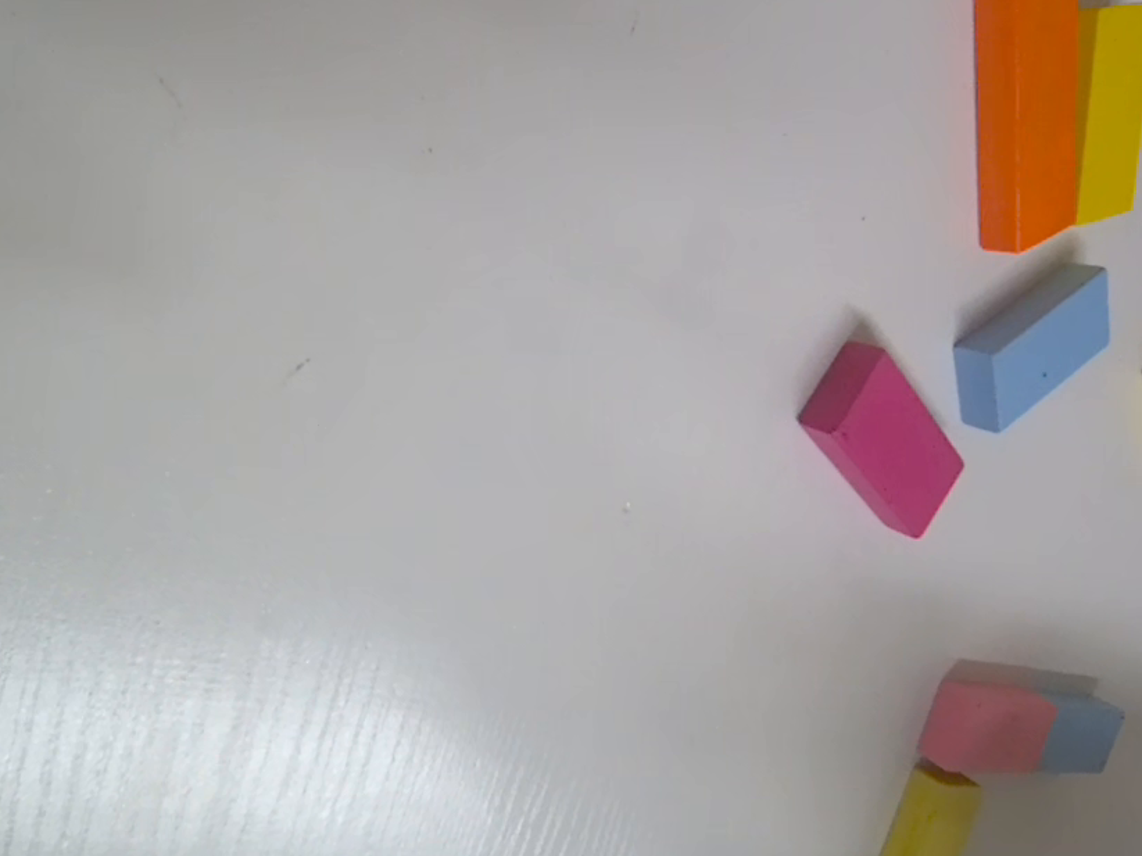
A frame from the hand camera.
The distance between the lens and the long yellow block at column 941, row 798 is 14 in.
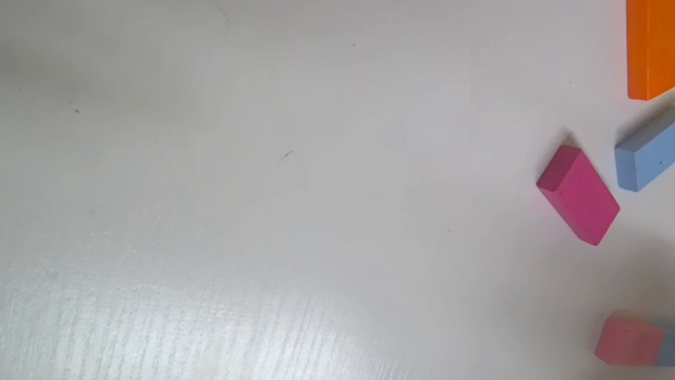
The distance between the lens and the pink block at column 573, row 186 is 11 in.
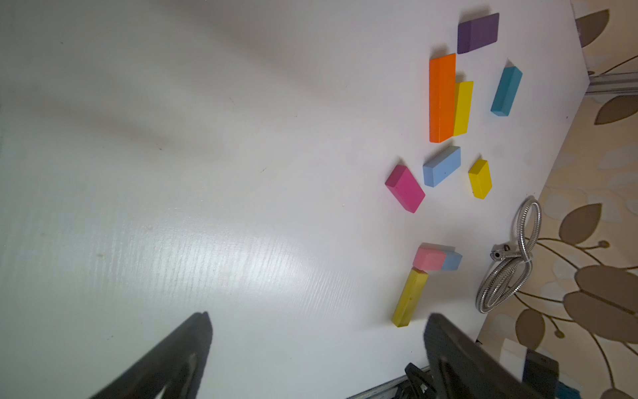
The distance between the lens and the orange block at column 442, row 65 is 10 in.
